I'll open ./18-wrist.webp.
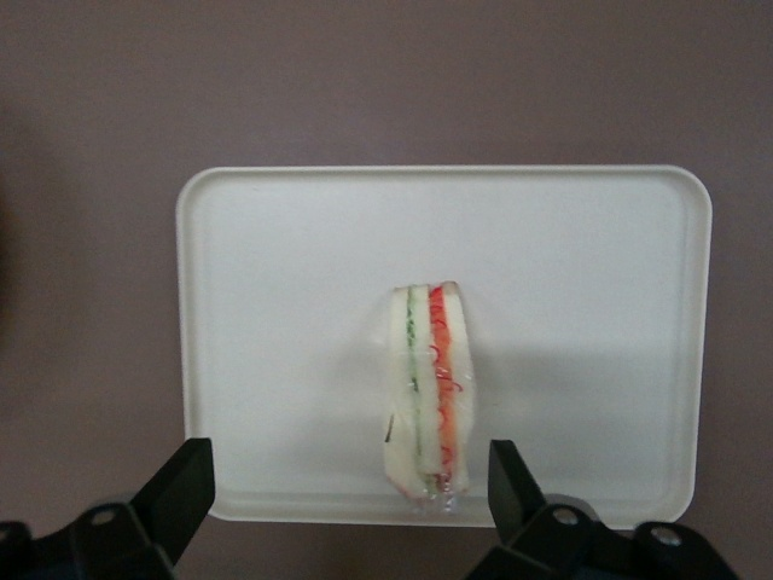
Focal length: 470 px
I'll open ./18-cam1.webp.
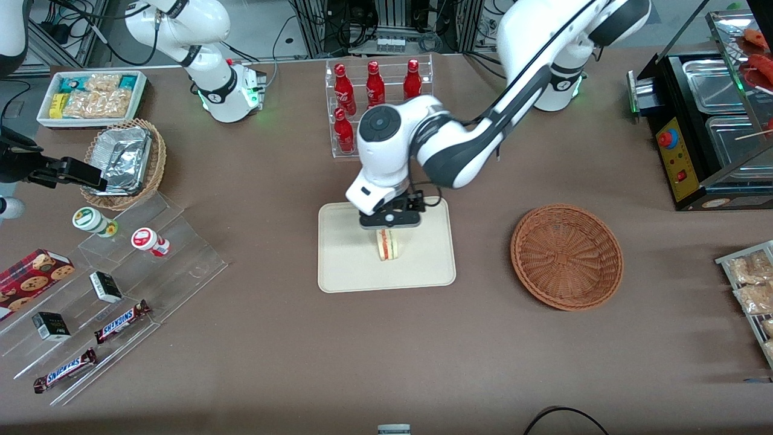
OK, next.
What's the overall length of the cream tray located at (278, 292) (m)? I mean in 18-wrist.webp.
0.385 meters.
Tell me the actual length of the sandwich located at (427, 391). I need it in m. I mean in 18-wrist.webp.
0.142 meters.
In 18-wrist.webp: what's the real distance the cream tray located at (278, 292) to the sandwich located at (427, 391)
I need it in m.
0.134 meters.
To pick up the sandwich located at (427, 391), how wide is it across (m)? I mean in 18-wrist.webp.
0.057 meters.
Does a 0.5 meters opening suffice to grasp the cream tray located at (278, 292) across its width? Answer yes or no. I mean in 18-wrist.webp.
Yes.
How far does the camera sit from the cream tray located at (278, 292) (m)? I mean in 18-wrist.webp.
0.347 meters.
